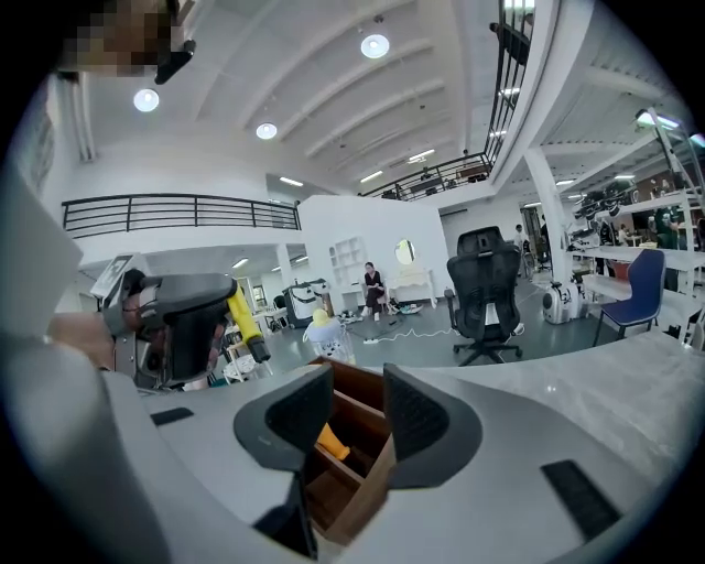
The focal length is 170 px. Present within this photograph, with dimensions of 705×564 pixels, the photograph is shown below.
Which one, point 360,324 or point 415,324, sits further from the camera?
point 360,324

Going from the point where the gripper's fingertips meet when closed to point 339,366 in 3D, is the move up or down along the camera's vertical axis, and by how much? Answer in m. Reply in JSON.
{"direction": "down", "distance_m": 0.084}

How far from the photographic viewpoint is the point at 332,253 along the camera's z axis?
4628 mm

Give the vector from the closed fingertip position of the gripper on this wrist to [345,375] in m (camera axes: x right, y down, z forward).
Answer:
(-0.011, 0.096, 0.146)

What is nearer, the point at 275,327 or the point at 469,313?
the point at 469,313

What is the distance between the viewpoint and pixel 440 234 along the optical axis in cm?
326.0

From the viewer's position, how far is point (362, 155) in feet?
20.130

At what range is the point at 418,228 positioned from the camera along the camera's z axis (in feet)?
11.371

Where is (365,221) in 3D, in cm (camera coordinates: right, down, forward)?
(22.3, -158.6, 402.7)

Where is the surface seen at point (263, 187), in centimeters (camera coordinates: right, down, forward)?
(-284.3, -298.2, 428.9)

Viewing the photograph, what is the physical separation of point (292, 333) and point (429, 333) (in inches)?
116.66

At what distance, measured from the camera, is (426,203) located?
14.799ft

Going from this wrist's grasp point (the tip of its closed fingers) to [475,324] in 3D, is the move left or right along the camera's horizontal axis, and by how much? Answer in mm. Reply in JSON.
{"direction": "right", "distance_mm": 914}

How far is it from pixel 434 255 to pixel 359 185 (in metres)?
6.830

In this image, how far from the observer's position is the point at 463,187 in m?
3.895

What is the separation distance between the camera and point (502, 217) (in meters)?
3.941

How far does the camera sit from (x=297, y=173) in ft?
17.576

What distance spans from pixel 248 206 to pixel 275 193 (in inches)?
72.37

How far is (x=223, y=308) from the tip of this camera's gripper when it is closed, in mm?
158

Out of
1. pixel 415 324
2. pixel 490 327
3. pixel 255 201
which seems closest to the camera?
pixel 490 327

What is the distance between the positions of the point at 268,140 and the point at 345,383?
7.180 m

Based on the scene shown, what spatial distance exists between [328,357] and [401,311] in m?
3.203

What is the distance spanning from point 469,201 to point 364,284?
388.7 cm

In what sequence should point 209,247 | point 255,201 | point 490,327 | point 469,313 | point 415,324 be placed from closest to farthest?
point 490,327
point 469,313
point 415,324
point 209,247
point 255,201

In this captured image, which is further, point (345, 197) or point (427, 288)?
point (345, 197)

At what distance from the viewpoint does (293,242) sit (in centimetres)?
494.4

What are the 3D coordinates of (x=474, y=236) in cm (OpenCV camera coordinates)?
(77.7, -32.0, 93.8)
